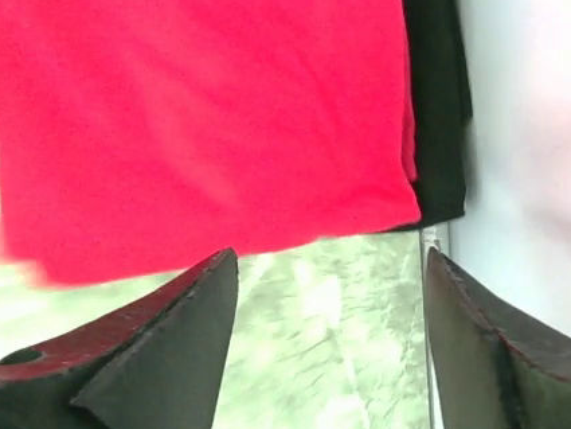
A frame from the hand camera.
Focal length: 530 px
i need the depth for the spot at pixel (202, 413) 0.119m.
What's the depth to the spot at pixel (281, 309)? 0.325m.
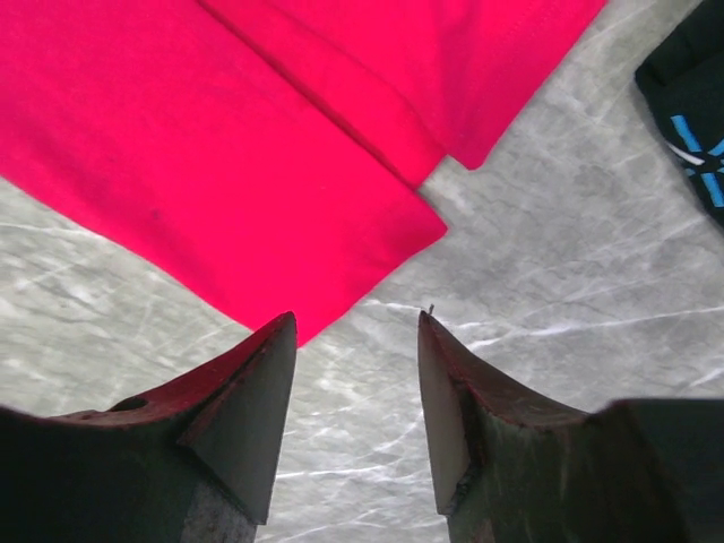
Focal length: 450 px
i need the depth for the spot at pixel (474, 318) 0.237m.
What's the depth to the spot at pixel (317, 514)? 0.348m.
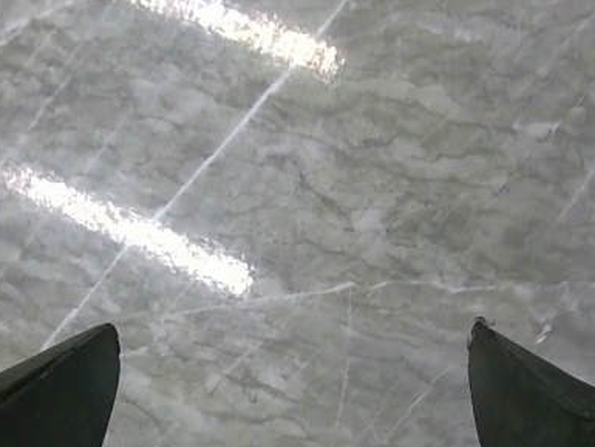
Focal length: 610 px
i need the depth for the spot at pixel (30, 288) 0.304m.
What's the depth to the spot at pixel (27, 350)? 0.308m.
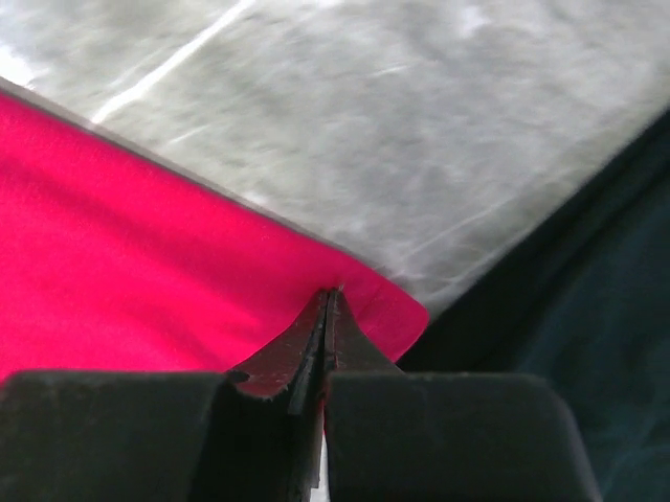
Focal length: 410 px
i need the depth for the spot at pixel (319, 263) 0.139m.
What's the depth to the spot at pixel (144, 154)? 0.110m.
